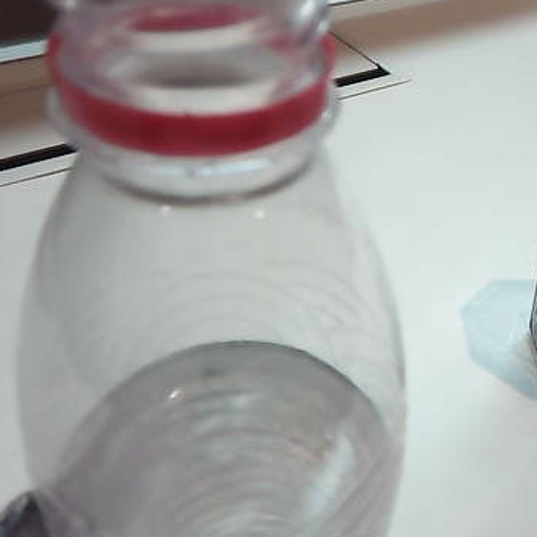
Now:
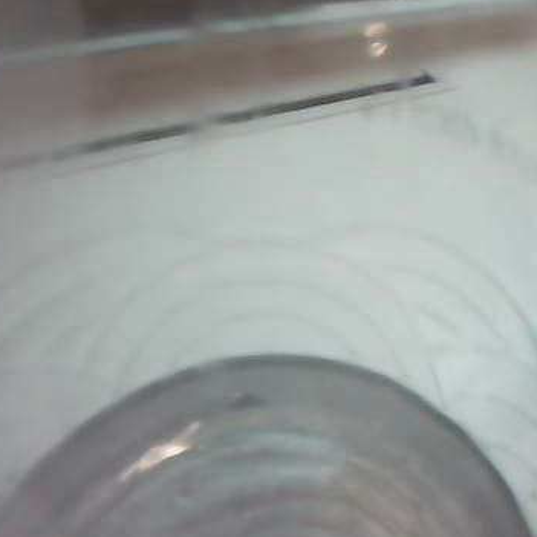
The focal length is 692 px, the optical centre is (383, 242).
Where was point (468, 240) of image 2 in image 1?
[406, 230]
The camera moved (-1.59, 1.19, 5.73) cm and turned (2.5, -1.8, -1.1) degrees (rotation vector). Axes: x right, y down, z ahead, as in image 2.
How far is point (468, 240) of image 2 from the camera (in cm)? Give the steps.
Match in image 1: (406, 230)
Lens distortion: small
Without the rotation = (406, 230) rotated by (-2.5, 1.8, 1.1) degrees = (428, 261)
Disparity in x = 428 - 468 = -40 px
Pixels from centre = 428 - 383 = 45 px
Depth = (focal length * move right - pixels from centre * move ahead) / disparity = (692 * (-1.59) - 45 * 5.73) / (-40) = (-1100.28 - 257.85) / (-40) = -1358.13 / (-40) = 34.0 cm
